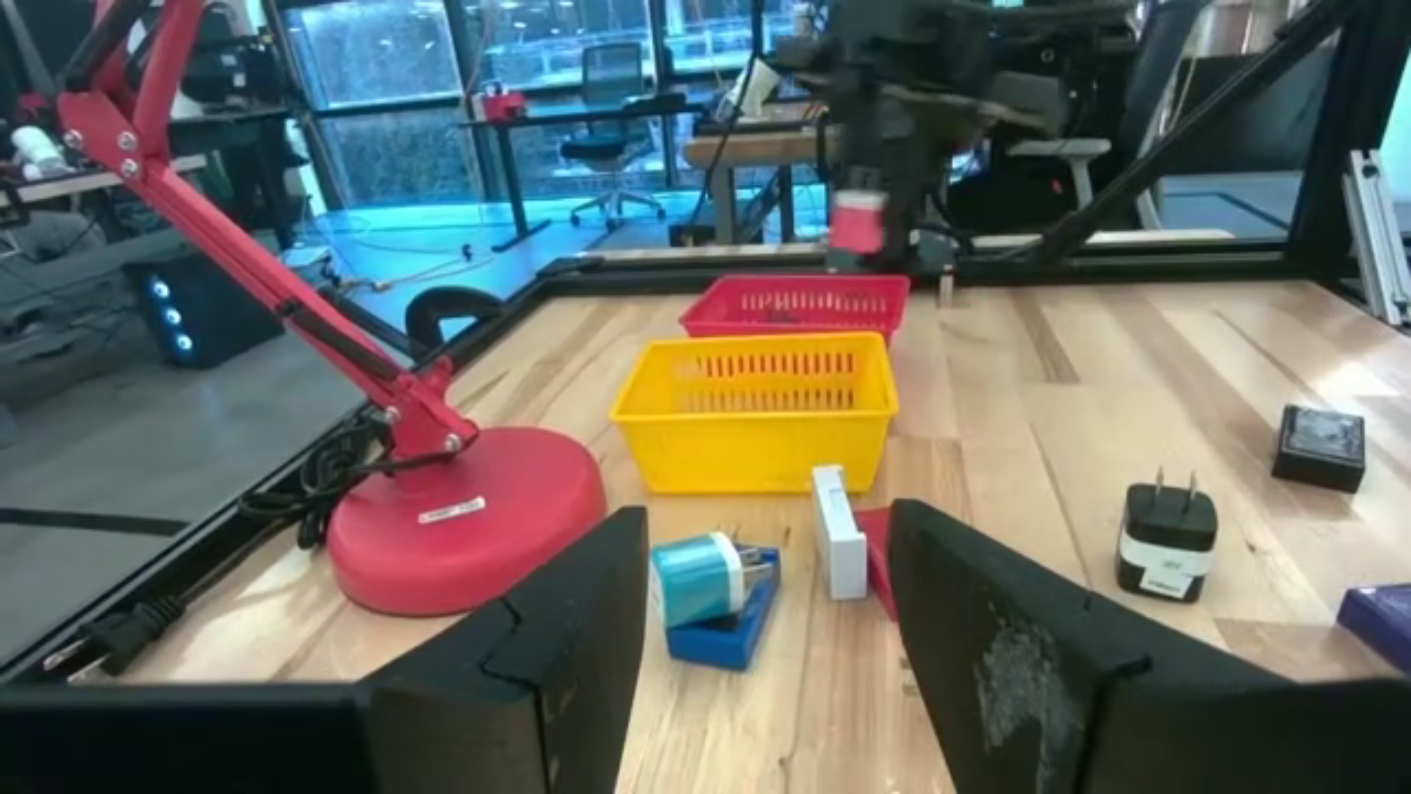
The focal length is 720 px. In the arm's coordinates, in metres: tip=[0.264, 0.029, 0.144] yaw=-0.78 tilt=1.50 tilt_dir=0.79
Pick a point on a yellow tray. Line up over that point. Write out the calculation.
Yellow tray: pixel (728, 417)
Where the gripper would land: below the image
Error right in the image: about -0.010 m
Error up in the image: about 0.242 m
Image right, in the arm's axes = (cos(yaw), sin(yaw)) = (cos(-0.78), sin(-0.78)) = (0.711, -0.703)
Image up, in the arm's axes = (-sin(yaw), cos(yaw)) = (0.703, 0.711)
Move = error right * image right + error up * image up = -0.010 * (0.711, -0.703) + 0.242 * (0.703, 0.711) = (0.163, 0.179) m
New position = tip + move = (0.264, 0.029) + (0.163, 0.179) = (0.427, 0.208) m
Distance to move = sqrt(0.163^2 + 0.179^2) = 0.242 m
Lined up before moving (within 0.02 m)? 0.242 >= 0.02, so no
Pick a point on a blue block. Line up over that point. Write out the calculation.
Blue block: pixel (717, 640)
Where the gripper would land: below the image
Error right in the image: about -0.020 m
Error up in the image: about 0.133 m
Image right, in the arm's axes = (cos(yaw), sin(yaw)) = (cos(-0.78), sin(-0.78)) = (0.711, -0.703)
Image up, in the arm's axes = (-sin(yaw), cos(yaw)) = (0.703, 0.711)
Move = error right * image right + error up * image up = -0.020 * (0.711, -0.703) + 0.133 * (0.703, 0.711) = (0.079, 0.109) m
New position = tip + move = (0.264, 0.029) + (0.079, 0.109) = (0.343, 0.138) m
Distance to move = sqrt(0.079^2 + 0.109^2) = 0.135 m
Lined up before moving (within 0.02 m)? 0.135 >= 0.02, so no
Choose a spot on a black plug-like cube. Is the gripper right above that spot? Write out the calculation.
Black plug-like cube: pixel (1319, 459)
Where the gripper would land: below the image
Error right in the image: about 0.287 m
Error up in the image: about 0.222 m
Image right, in the arm's axes = (cos(yaw), sin(yaw)) = (cos(-0.78), sin(-0.78)) = (0.711, -0.703)
Image up, in the arm's axes = (-sin(yaw), cos(yaw)) = (0.703, 0.711)
Move = error right * image right + error up * image up = 0.287 * (0.711, -0.703) + 0.222 * (0.703, 0.711) = (0.360, -0.044) m
New position = tip + move = (0.264, 0.029) + (0.360, -0.044) = (0.624, -0.015) m
Distance to move = sqrt(0.360^2 + (-0.044)^2) = 0.363 m
Lined up (within 0.02 m)? 0.363 >= 0.02, so no
